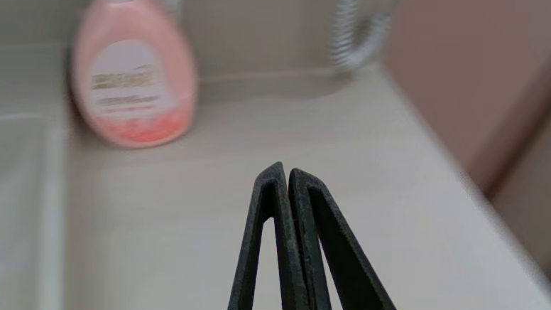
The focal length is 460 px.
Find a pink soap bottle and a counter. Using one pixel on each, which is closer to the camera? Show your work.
Pink soap bottle: pixel (134, 68), depth ≈ 39.3 cm
Counter: pixel (241, 156), depth ≈ 46.2 cm
Comparison: 39.3 < 46.2
Closer: pink soap bottle
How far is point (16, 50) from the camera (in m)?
0.456
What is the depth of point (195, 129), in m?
0.483
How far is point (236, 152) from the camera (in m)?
0.466
